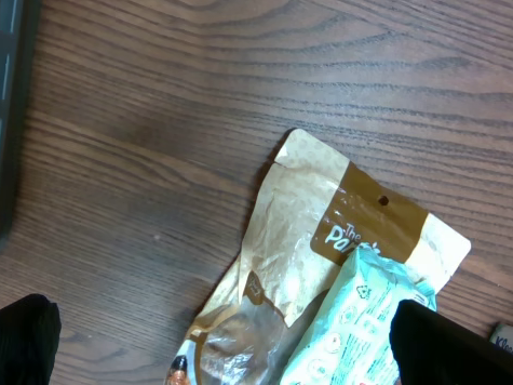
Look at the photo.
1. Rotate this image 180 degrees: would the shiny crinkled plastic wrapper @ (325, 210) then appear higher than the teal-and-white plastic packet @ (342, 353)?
no
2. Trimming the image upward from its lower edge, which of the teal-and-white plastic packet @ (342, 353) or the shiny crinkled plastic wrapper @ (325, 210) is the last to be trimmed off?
the shiny crinkled plastic wrapper
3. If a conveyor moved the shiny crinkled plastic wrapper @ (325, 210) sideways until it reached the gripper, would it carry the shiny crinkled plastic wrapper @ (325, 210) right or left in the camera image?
left
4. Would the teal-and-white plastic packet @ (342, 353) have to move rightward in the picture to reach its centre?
no
